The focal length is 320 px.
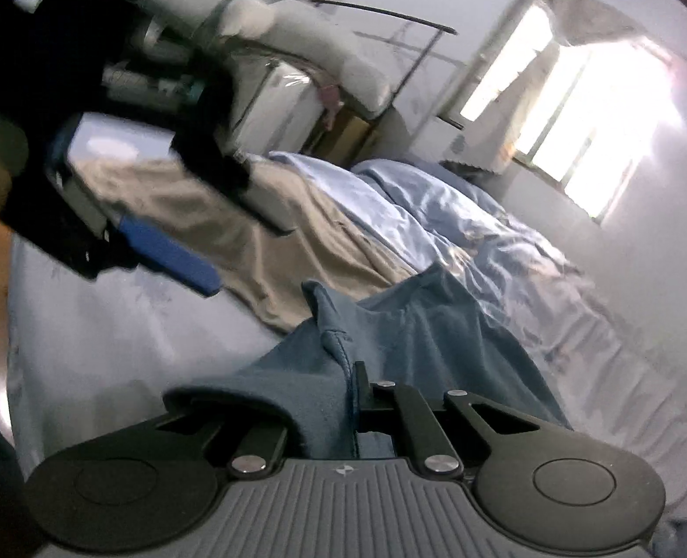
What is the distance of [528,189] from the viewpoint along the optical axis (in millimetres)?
1217

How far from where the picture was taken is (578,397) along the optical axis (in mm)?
580

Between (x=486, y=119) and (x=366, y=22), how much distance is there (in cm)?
110.1

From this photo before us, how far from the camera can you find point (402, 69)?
4.869 ft

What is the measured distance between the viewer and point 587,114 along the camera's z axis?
1.09 meters

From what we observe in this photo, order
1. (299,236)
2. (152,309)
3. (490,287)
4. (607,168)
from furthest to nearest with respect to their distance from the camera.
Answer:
1. (607,168)
2. (490,287)
3. (299,236)
4. (152,309)

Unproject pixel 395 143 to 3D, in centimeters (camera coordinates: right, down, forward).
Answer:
(26.0, -67.8, 152.3)

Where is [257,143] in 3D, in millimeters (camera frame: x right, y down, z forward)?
(-312, -494, 1094)

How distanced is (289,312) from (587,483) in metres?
0.26

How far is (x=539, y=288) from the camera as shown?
776mm

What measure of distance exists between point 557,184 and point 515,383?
1.32m

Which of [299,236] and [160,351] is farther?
[299,236]

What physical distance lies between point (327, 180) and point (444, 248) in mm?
359

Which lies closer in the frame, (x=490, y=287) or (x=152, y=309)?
(x=152, y=309)

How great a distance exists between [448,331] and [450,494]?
272 mm

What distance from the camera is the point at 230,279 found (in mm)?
278

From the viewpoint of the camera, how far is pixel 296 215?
1.066ft

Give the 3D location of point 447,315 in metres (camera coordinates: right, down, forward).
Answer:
(0.106, 0.036, 0.318)

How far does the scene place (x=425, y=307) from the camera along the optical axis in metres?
0.33

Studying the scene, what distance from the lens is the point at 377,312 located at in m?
0.30

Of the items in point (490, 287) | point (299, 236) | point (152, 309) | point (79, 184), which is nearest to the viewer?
point (79, 184)

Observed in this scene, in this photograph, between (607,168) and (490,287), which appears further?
(607,168)

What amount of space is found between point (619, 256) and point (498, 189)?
0.62m
